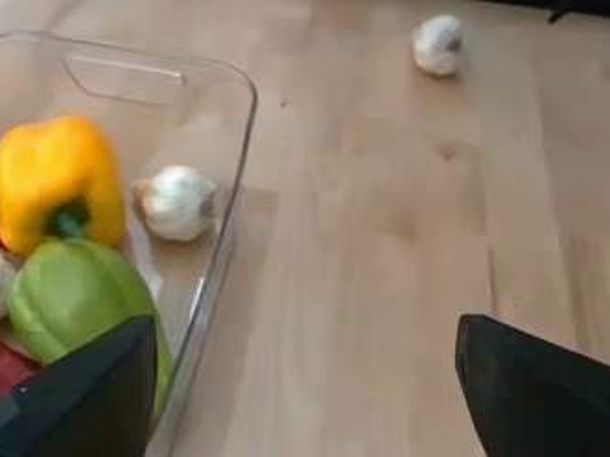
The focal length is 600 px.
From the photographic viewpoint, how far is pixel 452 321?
362mm

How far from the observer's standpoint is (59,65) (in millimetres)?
485

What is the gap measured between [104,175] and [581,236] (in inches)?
12.34

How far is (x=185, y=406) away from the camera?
1.020ft

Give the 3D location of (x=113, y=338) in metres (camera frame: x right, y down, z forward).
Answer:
(-0.031, 0.018, 0.095)

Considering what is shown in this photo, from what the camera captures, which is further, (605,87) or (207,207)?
(605,87)

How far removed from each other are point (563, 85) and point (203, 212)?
0.351 metres

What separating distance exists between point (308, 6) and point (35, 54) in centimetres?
25.5

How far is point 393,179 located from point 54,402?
14.97 inches

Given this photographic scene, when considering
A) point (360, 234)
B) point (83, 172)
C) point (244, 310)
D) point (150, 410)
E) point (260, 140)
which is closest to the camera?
point (150, 410)

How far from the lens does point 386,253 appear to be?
0.390 m

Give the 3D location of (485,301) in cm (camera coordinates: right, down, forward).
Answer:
(10.9, 4.5, 37.3)

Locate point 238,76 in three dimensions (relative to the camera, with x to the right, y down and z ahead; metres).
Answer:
(-0.056, -0.125, 0.495)

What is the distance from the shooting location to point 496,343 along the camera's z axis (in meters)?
0.096

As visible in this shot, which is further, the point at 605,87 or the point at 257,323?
the point at 605,87

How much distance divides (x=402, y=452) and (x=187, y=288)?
153 millimetres

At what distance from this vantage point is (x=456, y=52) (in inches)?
20.18

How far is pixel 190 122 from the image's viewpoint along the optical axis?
17.85 inches

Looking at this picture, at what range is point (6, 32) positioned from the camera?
50.4cm

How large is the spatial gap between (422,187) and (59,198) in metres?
0.248

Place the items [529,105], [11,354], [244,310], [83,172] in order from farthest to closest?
1. [529,105]
2. [244,310]
3. [83,172]
4. [11,354]

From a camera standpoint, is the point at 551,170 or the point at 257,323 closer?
the point at 257,323

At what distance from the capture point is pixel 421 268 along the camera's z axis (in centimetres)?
38.5
